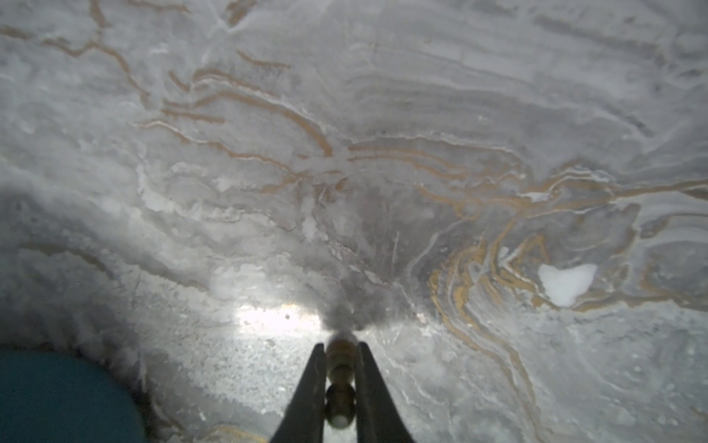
Comparing the point at [208, 339] with the point at [205, 118], the object at greater depth is the point at [208, 339].
distance from the point at [128, 31] to the point at [205, 118] is roughly 0.03 meters
From the lens, the point at [128, 31] is about 0.08 meters away.
The vector from the point at [296, 74] to the point at [208, 339] has a length of 0.11 meters.
The range from the camera to the point at [79, 48] is 0.08 meters.
The depth of the point at [296, 74] is 0.08 meters.
